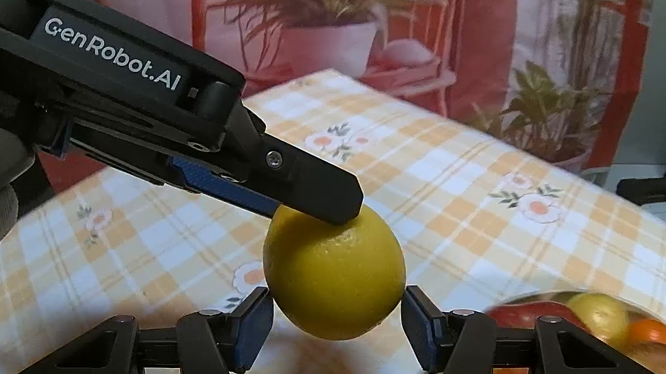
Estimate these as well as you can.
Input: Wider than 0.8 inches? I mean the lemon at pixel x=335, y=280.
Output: yes
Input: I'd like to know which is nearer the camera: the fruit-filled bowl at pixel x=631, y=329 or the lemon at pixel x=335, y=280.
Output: lemon
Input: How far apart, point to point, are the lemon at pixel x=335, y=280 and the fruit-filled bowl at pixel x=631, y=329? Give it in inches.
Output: 6.5
